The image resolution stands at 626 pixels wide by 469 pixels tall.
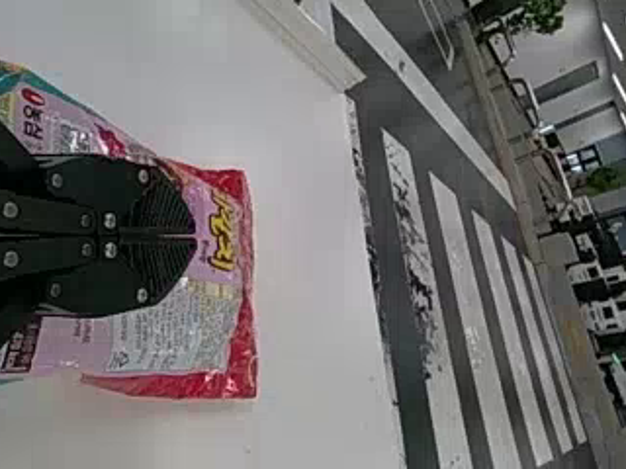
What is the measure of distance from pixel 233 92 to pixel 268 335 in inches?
9.65

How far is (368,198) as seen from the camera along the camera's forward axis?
93.16 inches

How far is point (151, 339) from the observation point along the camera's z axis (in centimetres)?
22.5

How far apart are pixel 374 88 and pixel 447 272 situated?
4.644 ft

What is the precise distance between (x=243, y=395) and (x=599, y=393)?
7153mm

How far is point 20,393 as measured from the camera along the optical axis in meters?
0.216

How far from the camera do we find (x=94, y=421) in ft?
0.779

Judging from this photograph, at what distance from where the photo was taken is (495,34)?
26.875 ft

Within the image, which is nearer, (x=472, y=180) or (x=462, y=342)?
(x=462, y=342)

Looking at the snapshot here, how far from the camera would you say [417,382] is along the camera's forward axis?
2117 millimetres

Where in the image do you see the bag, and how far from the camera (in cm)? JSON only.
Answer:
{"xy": [218, 337], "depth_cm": 27.7}

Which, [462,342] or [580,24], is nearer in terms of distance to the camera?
[462,342]

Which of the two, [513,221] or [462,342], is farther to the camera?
[513,221]

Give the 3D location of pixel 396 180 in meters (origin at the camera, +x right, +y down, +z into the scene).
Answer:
(0.550, -0.354, 2.779)

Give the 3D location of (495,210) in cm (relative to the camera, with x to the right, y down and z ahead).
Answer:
(219.4, -29.3, 500.2)

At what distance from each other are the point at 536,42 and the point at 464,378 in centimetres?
886.4

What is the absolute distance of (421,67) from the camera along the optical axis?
4379 mm

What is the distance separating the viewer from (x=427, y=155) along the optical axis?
3533 mm
